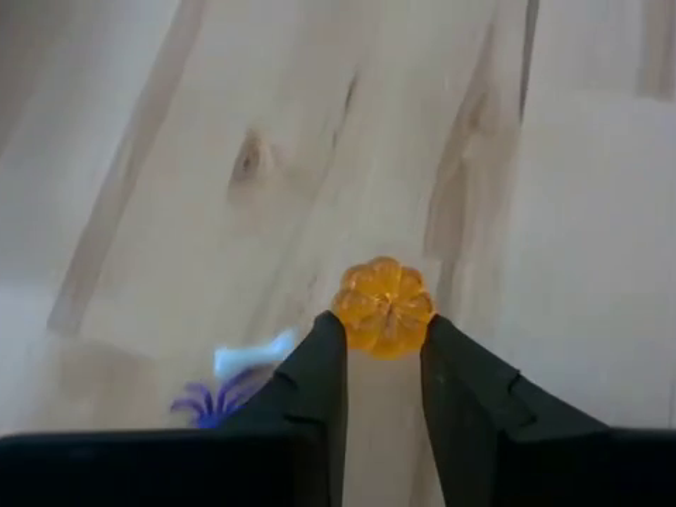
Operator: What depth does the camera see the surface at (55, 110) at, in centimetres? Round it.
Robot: About 17 centimetres from the camera.
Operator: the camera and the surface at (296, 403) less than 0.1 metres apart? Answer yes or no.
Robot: yes
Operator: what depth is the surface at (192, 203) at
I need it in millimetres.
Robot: It's 148 millimetres away.
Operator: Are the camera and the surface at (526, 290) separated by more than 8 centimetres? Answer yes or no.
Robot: yes
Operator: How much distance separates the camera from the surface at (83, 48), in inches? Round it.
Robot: Its depth is about 7 inches.
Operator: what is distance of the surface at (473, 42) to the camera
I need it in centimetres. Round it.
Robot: That's 15 centimetres.
